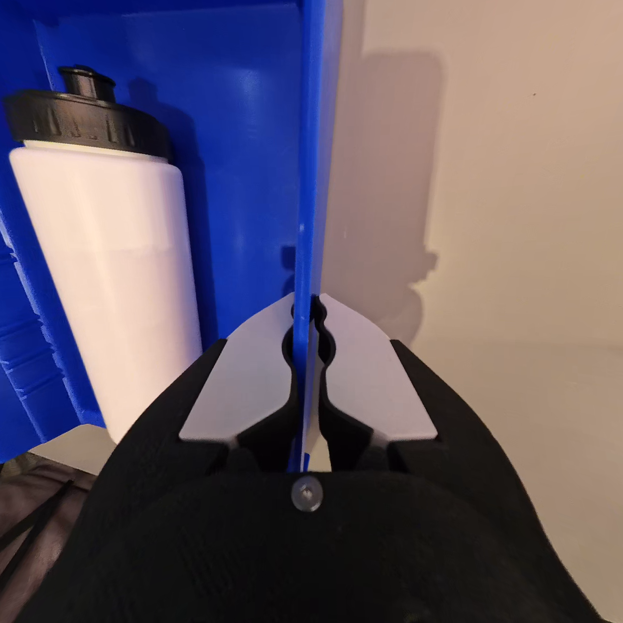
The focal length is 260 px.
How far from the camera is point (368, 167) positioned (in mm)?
150

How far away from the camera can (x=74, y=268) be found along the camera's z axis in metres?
0.132

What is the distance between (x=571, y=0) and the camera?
0.111m

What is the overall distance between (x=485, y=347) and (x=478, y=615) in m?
0.169

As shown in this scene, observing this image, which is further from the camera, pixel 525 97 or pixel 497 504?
pixel 525 97

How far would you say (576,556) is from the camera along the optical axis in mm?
232

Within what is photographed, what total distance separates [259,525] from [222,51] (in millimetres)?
200

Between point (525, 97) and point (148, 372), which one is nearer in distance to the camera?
point (525, 97)

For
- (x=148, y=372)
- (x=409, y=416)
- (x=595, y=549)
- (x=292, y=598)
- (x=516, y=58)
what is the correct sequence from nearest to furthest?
1. (x=292, y=598)
2. (x=409, y=416)
3. (x=516, y=58)
4. (x=148, y=372)
5. (x=595, y=549)

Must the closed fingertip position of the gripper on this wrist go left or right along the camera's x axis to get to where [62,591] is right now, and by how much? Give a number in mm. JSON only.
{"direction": "left", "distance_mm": 38}

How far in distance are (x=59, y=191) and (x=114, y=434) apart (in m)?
0.156

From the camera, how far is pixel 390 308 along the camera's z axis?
0.181 metres

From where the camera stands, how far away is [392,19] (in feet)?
0.407

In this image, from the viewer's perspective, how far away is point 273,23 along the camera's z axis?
0.129m

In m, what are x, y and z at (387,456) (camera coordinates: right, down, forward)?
(0.018, 0.034, 0.062)

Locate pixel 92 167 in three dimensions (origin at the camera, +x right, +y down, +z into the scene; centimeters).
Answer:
(-9.7, -6.4, 11.6)

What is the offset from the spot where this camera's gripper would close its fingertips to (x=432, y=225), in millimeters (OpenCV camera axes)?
(73, -45, 10)

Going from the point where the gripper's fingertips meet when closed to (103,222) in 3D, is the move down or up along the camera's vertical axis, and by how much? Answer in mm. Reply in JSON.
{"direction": "up", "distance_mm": 37}

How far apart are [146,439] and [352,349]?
0.210ft

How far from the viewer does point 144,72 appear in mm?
149

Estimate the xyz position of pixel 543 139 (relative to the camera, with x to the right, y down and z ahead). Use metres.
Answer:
(0.115, -0.085, 0.130)

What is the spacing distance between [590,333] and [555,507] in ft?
0.535

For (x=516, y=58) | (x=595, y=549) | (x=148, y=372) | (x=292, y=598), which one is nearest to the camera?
(x=292, y=598)

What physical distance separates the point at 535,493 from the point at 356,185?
0.280 m

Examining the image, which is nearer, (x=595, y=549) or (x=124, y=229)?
(x=124, y=229)

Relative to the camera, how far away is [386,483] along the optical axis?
0.170 ft

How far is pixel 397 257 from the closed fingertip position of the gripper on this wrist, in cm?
6.7
